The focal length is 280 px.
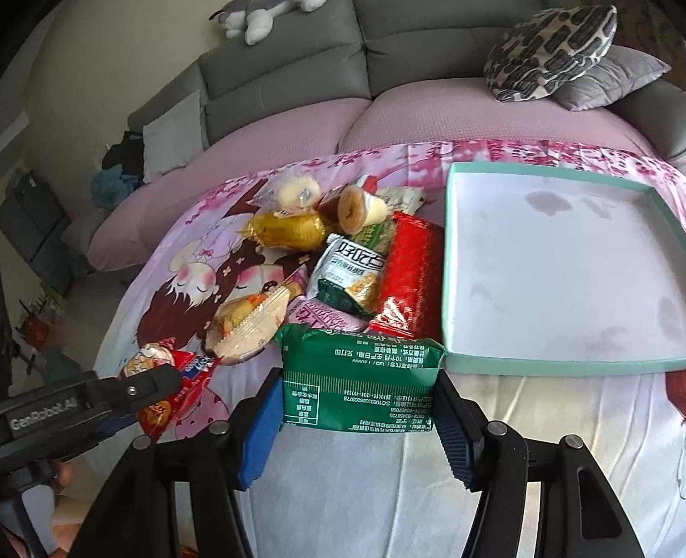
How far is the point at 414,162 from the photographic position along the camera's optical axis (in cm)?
36.3

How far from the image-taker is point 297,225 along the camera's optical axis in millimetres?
273

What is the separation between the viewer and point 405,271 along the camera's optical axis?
0.205 m

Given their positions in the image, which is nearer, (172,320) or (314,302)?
(314,302)

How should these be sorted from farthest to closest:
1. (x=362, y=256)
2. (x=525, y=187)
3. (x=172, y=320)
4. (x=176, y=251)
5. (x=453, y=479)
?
(x=176, y=251)
(x=172, y=320)
(x=525, y=187)
(x=362, y=256)
(x=453, y=479)

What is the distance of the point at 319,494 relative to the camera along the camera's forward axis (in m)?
0.141

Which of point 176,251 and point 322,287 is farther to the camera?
point 176,251

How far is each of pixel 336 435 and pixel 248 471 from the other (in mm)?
119

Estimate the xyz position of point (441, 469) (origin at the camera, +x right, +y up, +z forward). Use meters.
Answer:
(0.058, -0.112, 0.130)

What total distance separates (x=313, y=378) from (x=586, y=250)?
0.260 m

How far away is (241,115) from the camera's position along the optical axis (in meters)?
0.991

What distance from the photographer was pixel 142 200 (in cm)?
90.3

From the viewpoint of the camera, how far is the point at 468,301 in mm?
198

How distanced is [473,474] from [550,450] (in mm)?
29

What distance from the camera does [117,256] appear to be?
95.2cm

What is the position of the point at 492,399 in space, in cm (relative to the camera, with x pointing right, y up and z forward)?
(9.6, -7.6, 14.9)

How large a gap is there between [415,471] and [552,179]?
32.3 centimetres

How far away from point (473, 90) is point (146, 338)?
31.85 inches

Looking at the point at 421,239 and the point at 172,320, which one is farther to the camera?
the point at 172,320

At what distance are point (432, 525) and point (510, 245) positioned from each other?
8.98 inches

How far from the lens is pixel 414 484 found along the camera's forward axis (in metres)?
0.129

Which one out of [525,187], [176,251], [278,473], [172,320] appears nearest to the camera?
[278,473]

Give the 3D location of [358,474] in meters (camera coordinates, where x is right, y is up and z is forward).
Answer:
(0.009, -0.122, 0.145)
